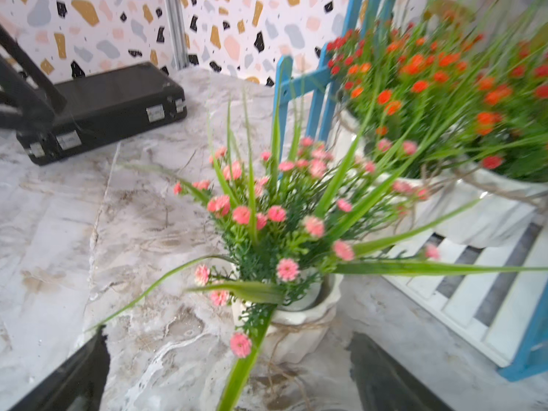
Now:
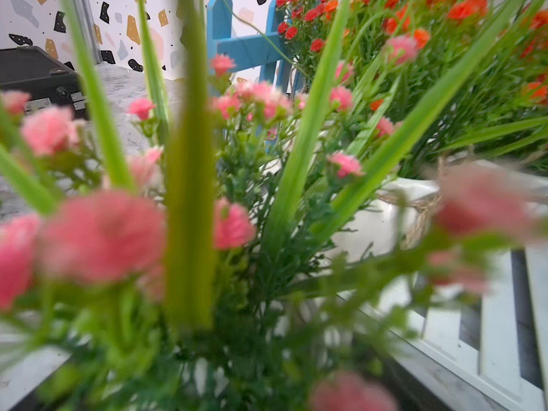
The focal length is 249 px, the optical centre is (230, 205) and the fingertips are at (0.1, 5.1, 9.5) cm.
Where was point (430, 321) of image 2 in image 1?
[417, 277]
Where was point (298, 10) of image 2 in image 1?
[341, 55]
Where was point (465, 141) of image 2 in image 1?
[437, 157]
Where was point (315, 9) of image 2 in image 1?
[353, 54]
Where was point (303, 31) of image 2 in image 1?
[344, 70]
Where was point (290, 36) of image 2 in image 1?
[334, 72]
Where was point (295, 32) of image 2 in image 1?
[338, 70]
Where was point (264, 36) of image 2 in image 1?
[315, 75]
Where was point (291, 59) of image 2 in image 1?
[336, 84]
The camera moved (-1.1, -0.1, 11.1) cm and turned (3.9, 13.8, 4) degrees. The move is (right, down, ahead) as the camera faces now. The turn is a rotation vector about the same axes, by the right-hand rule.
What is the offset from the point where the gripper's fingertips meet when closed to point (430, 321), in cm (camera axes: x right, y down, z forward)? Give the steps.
Match in image 1: (417, 277)
Lens distortion: small
Without the rotation = (417, 277) rotated by (-3.9, -13.8, -4) degrees = (343, 275)
Parallax in x = 343 − 430 = -87 px
Pixels from centre = 343 − 230 = 113 px
Depth = (focal length × move right − pixels from centre × move ahead) ÷ parallax = (249 × (-1.1) − 113 × 11.1) ÷ (-87) = (-273.9 − 1254.3) ÷ (-87) = -1528.2 ÷ (-87) = 17.6 cm
Right of the camera ≈ 14.2 cm
Down from the camera ≈ 7.6 cm
Offset = (right, down, depth) − fingertips = (14.2, 7.6, 17.6) − (0.1, 5.1, 9.5) = (14.1, 2.5, 8.1) cm
Between the fingers? no
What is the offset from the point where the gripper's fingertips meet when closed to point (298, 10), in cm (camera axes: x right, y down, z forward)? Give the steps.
Match in image 1: (341, 55)
Lens distortion: small
Without the rotation = (341, 55) rotated by (-3.9, -13.8, -4) degrees = (264, 82)
Parallax in y = 82 − 10 = 72 px
Pixels from centre = 82 − 205 = -123 px
Depth = (focal length × move down − pixels from centre × move ahead) ÷ parallax = (249 × (-0.1) − (-123) × 11.1) ÷ 72 = (-24.9 − (-1365.3)) ÷ 72 = 1340.4 ÷ 72 = 18.6 cm
Right of the camera ≈ 5.1 cm
Down from the camera ≈ -13.7 cm
Offset = (right, down, depth) − fingertips = (5.1, -13.7, 18.6) − (0.1, 5.1, 9.5) = (5.0, -18.8, 9.1) cm
Between the fingers? no
